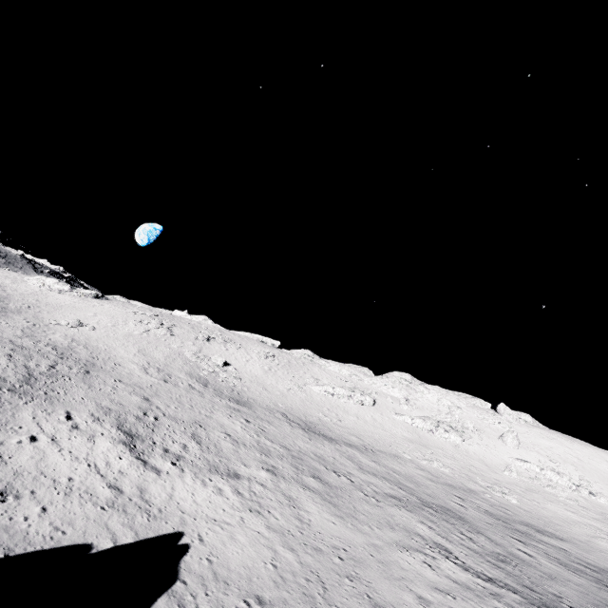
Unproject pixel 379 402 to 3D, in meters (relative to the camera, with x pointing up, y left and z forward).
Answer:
(-19.42, -14.91, 60.03)

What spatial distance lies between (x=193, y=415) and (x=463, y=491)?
31.3m

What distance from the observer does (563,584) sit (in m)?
18.4

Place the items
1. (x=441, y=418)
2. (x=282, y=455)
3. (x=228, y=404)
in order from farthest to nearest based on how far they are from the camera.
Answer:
(x=441, y=418) > (x=228, y=404) > (x=282, y=455)

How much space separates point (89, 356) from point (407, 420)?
4935 centimetres

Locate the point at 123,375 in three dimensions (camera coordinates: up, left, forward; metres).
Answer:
(-7.56, 19.07, 32.03)

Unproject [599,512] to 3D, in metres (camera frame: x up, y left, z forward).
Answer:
(-26.13, -37.08, 38.09)

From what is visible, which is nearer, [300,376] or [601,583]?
[601,583]

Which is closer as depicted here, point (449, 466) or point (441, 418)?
point (449, 466)

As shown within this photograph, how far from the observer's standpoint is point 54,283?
58.5 m

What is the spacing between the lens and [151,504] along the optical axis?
15.3 m

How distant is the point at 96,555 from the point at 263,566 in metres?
6.63

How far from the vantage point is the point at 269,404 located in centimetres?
4431

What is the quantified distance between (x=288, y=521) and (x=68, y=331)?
40930mm

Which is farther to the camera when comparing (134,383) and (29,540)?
(134,383)

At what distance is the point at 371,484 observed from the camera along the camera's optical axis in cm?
2611

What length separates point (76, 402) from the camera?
22.5 metres

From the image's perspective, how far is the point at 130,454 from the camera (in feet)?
62.0

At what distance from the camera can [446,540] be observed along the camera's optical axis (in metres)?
19.8

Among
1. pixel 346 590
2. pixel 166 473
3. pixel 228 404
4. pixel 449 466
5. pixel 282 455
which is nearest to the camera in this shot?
pixel 346 590

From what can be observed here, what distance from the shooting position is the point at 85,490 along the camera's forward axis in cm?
1465

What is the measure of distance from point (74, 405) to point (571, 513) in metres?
54.2

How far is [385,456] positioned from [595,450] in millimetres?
46667
